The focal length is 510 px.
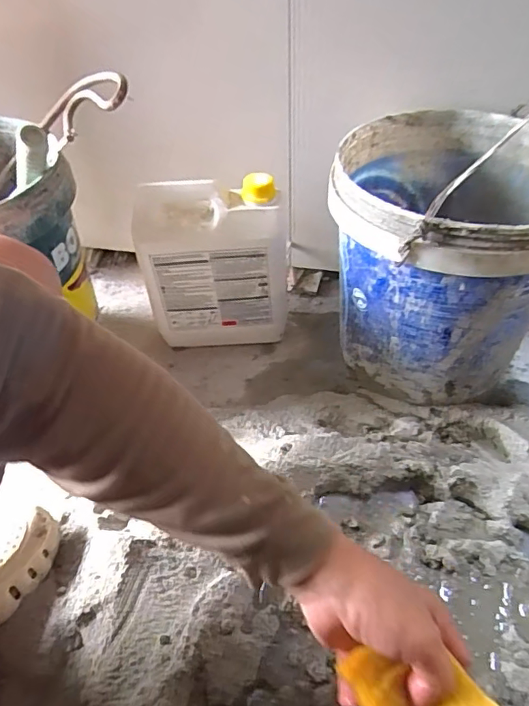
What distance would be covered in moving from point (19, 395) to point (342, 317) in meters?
0.508

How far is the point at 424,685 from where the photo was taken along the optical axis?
299 mm

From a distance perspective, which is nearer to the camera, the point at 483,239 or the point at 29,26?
the point at 483,239

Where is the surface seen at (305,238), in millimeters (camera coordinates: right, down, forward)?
(73, -200, 894)

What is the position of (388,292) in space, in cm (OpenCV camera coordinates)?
(14.6, -7.0, 59.2)

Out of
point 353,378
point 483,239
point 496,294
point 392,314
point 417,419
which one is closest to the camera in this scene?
point 483,239

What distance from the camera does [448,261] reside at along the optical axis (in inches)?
20.10

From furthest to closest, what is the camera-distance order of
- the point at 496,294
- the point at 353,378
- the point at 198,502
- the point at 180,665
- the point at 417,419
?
the point at 353,378
the point at 417,419
the point at 496,294
the point at 180,665
the point at 198,502

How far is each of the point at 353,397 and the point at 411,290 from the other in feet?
0.716

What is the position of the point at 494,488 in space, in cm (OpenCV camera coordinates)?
(25.7, 15.1, 55.2)

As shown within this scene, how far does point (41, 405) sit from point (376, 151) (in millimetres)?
587

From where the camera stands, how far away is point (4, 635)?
0.524 meters

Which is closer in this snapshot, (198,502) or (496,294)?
(198,502)

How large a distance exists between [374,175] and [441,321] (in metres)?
0.257

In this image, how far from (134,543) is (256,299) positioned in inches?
15.05

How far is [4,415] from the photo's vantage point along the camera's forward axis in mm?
277

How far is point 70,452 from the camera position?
28.6 centimetres

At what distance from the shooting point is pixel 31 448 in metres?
0.290

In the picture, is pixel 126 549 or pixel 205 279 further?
pixel 205 279

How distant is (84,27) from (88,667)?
0.857 m

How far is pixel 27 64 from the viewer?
2.858ft

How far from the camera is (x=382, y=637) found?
0.294 meters

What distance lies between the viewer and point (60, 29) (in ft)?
2.659
